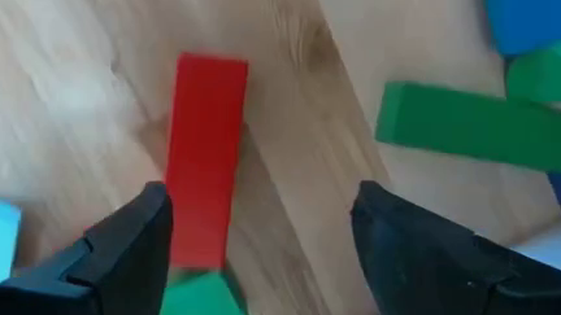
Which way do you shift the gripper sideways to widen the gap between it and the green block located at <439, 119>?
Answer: Left.
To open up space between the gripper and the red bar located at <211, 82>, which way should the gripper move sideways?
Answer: Right.
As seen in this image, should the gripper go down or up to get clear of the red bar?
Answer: Down.
